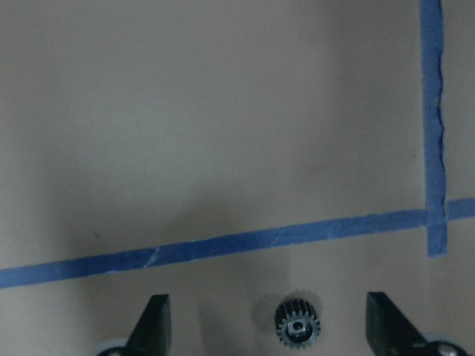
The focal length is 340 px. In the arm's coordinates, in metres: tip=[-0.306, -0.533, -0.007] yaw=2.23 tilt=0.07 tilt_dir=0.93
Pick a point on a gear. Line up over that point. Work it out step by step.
Gear: at (297, 322)
Where the gripper would land: (263, 288)
Offset right in the picture ≈ 0.017 m
Offset up in the picture ≈ -0.018 m
Picture right, in the arm's axes = (cos(yaw), sin(yaw)) = (cos(2.23), sin(2.23)) = (-0.612, 0.790)
Picture up, in the arm's axes = (-sin(yaw), cos(yaw)) = (-0.790, -0.612)
Move = offset right · picture right + offset up · picture up = 0.017 · (-0.612, 0.790) + (-0.018) · (-0.790, -0.612) = (0.004, 0.024) m
Goal = tip + move = (-0.306, -0.533) + (0.004, 0.024) = (-0.302, -0.509) m
Length of the move = √(0.004² + 0.024²) = 0.024 m
Lined up to begin with (within 0.02 m)? 0.024 ≥ 0.02, so no
